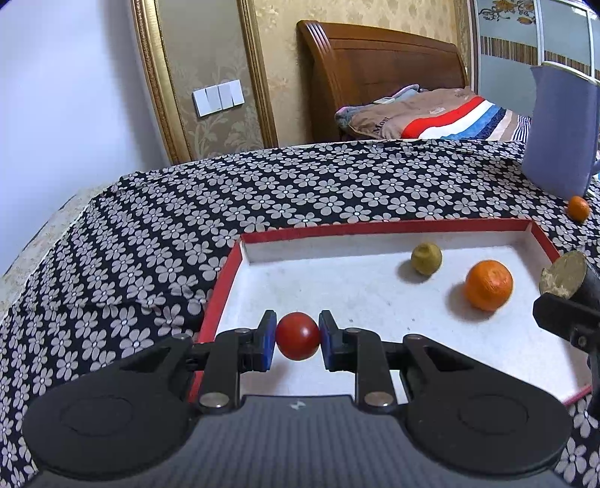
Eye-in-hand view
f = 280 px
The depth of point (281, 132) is 106.8 centimeters.
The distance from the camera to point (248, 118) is 92.2 centimeters.
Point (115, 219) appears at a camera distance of 42.4 centimeters.
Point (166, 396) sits 5.8 centimeters from the camera.
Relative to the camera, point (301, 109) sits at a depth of 108.2 centimeters.
